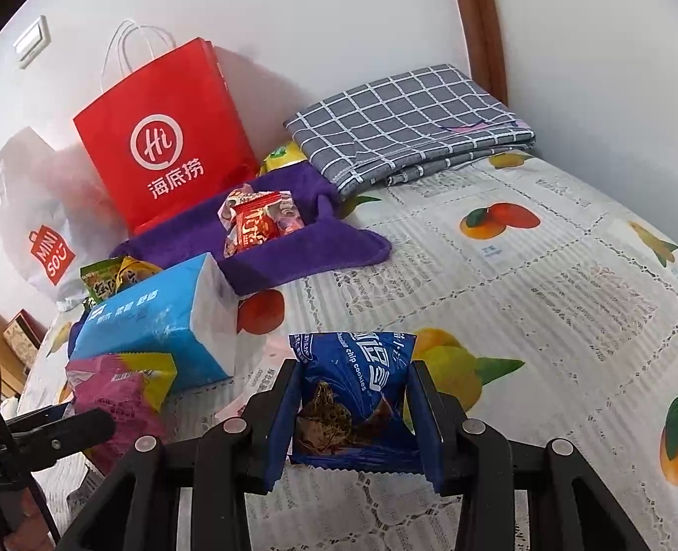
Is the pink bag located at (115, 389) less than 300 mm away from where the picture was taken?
yep
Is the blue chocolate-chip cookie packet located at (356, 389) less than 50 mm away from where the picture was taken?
nope
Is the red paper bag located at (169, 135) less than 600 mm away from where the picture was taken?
yep
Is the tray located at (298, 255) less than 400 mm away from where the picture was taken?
yep
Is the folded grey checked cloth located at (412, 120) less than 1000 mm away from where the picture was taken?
yep
